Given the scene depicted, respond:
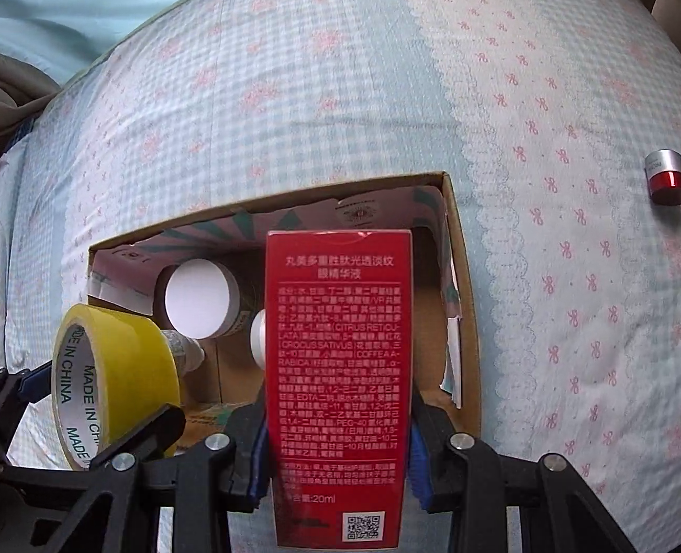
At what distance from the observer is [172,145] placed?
351 mm

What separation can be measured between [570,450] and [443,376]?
0.516 feet

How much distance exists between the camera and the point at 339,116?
29.7 centimetres

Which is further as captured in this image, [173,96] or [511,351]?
[173,96]

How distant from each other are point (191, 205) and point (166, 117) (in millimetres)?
164

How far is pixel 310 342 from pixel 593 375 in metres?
0.284

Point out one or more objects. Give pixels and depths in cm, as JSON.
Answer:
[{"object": "red carton", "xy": [337, 386], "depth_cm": 8.6}]

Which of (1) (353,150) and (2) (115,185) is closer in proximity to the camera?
(1) (353,150)

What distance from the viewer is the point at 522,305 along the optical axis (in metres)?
0.246

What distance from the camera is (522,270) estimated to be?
248 millimetres

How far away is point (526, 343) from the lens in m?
0.241

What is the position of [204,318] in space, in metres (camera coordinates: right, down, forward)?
(-0.114, 0.034, 0.251)

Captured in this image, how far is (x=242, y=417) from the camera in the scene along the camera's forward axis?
0.087 meters

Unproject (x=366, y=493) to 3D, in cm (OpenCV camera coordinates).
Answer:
(0.8, 6.5, 8.1)

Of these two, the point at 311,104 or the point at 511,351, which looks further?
the point at 311,104

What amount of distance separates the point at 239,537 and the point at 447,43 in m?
0.622

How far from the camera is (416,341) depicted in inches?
10.28

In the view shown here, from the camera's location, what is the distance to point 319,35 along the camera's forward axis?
31.6 cm
